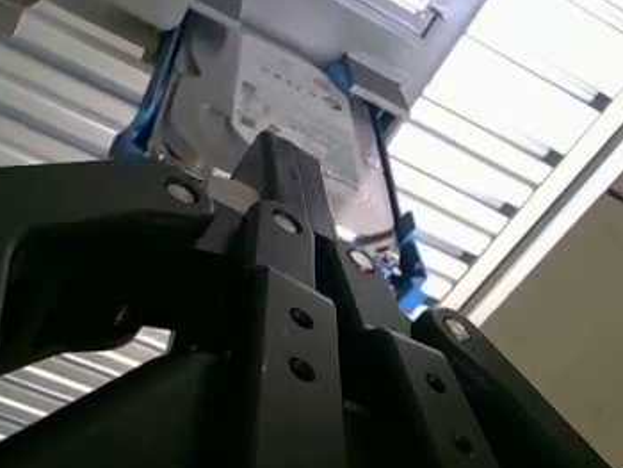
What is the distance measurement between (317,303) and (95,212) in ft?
0.106

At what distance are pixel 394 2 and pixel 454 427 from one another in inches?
11.11

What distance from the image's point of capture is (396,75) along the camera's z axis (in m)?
0.364

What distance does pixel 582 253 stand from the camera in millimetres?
1470

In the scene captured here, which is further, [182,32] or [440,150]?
[440,150]

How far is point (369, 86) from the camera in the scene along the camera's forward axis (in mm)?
336

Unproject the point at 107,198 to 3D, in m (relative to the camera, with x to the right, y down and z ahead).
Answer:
(-0.028, -0.005, 0.094)

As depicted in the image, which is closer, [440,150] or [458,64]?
[458,64]

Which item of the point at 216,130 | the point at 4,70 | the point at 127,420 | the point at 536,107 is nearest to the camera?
the point at 127,420

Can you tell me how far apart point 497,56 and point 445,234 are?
0.376 feet

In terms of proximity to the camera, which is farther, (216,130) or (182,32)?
(182,32)

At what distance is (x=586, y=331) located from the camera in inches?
62.77

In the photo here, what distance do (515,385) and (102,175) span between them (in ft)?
0.228

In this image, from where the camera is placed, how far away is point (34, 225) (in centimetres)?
8.2

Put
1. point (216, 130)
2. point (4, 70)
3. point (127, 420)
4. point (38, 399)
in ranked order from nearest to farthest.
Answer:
point (127, 420) → point (216, 130) → point (4, 70) → point (38, 399)

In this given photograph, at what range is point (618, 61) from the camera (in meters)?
0.377

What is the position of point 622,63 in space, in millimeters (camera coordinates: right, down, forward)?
(163, -90, 378)

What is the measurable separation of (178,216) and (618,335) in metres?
1.669

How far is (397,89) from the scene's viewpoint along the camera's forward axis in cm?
35.5

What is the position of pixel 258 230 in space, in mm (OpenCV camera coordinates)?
(-8, -1, 109)

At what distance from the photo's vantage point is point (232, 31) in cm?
32.5

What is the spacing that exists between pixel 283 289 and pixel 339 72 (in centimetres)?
27.1

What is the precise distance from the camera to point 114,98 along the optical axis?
1.217 feet
